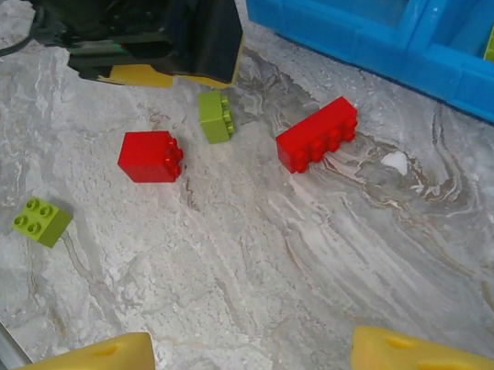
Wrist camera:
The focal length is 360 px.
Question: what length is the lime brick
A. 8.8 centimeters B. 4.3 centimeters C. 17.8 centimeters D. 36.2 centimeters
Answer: B

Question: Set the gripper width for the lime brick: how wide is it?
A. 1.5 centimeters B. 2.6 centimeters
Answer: B

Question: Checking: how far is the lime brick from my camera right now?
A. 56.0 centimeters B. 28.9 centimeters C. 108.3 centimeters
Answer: B

